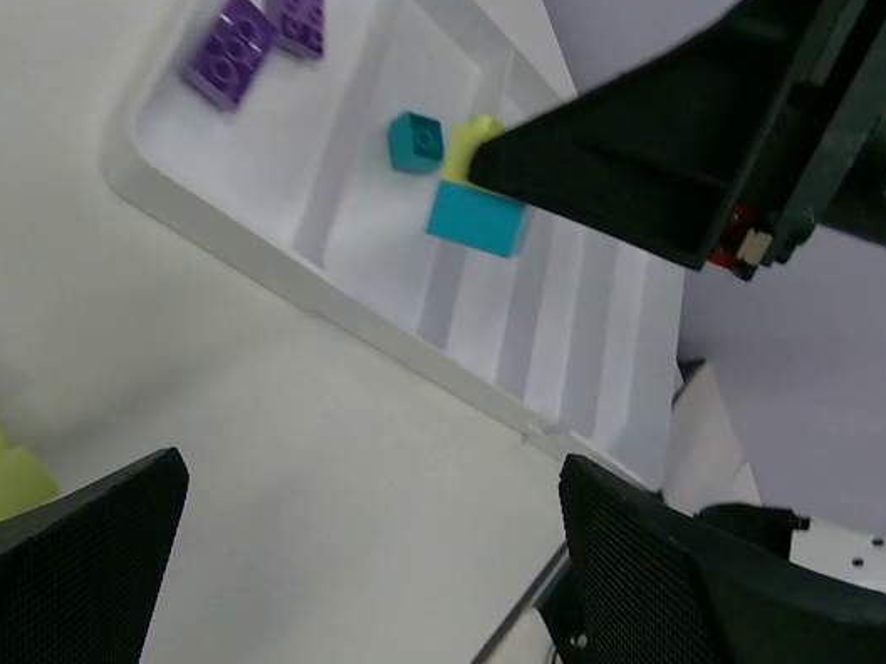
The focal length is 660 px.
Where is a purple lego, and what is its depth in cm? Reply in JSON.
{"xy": [224, 67], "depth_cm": 34.0}
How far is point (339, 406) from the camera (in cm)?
38.9
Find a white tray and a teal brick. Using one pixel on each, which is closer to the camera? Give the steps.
White tray: pixel (556, 339), depth: about 53.4 cm
Teal brick: pixel (485, 222), depth: about 22.0 cm
Comparison: 22.0 < 53.4
Closer to the camera: teal brick
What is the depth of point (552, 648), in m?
0.48
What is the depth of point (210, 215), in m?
0.31
